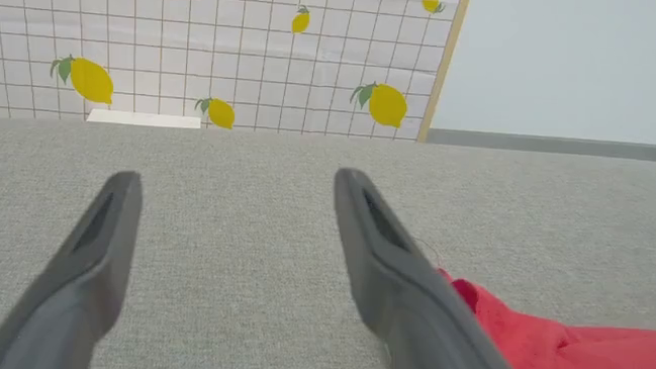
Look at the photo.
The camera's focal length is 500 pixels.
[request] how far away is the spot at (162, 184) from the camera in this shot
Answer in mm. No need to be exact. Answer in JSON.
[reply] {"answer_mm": 350}
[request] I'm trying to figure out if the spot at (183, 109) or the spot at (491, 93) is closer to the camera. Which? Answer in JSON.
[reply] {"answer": "spot at (183, 109)"}
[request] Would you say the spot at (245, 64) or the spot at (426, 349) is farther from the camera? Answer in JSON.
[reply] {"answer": "spot at (245, 64)"}
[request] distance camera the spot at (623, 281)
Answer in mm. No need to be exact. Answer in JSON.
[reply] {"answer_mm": 366}
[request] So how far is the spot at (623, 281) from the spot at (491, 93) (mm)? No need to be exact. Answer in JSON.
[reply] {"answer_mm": 975}
